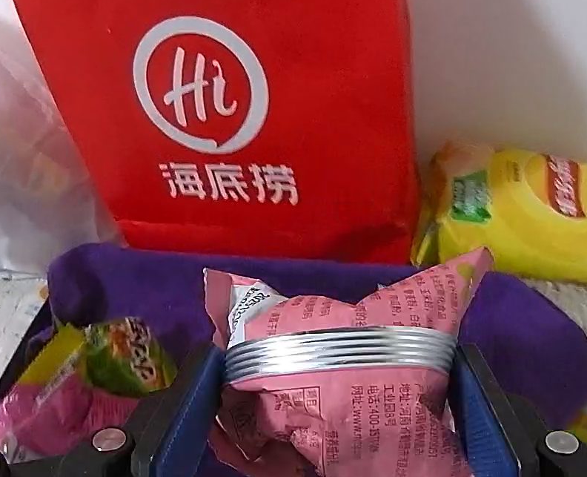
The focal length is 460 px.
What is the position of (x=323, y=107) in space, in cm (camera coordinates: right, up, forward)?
(1.4, 6.6, 22.2)

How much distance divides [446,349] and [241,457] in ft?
0.196

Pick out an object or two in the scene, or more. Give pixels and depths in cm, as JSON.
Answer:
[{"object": "crumpled pink snack packet", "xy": [365, 383], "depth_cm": 9.6}]

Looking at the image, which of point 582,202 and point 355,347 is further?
point 582,202

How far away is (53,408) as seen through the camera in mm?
202

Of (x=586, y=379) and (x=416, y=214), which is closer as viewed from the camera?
(x=586, y=379)

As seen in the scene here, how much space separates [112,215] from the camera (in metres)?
0.338

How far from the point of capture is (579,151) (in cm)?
32.9

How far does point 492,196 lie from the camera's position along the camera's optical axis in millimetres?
283

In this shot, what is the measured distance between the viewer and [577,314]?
25.6cm

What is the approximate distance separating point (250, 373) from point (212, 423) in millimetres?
16

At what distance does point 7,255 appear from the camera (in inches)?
13.61

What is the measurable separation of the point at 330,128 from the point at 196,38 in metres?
0.084

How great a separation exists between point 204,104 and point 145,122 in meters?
0.047

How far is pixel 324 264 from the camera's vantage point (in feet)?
0.932

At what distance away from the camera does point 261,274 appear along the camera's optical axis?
11.73 inches

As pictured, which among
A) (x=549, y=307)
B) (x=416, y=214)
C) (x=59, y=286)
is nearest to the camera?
(x=549, y=307)

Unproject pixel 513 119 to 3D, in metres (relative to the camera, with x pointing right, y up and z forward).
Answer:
(0.177, 0.097, 0.330)
